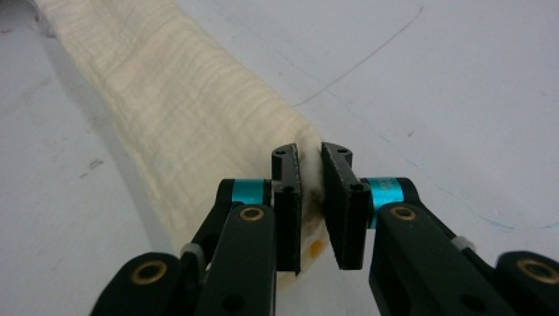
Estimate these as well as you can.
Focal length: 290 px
greater camera distance (the point at (143, 158), the point at (255, 156)) - The point at (143, 158).
greater camera distance (the point at (359, 15), the cloth near (178, 99)) - The point at (359, 15).
greater camera distance (the point at (88, 36), the point at (73, 166)) - The point at (88, 36).
greater camera distance (the point at (259, 138), the point at (359, 120)) - The point at (359, 120).
